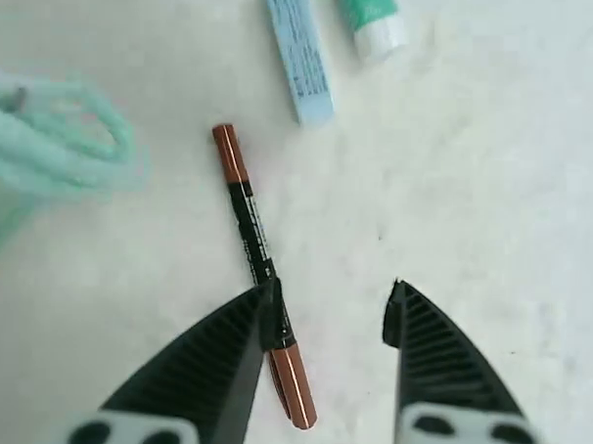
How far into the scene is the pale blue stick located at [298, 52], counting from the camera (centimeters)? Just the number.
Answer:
19.1
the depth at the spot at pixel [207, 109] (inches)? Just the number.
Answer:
8.0
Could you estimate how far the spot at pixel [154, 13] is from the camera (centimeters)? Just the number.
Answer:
19.9
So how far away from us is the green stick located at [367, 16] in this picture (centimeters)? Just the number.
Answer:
18.7
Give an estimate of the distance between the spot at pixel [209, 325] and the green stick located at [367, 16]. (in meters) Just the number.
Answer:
0.145
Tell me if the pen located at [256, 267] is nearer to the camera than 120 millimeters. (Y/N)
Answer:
N
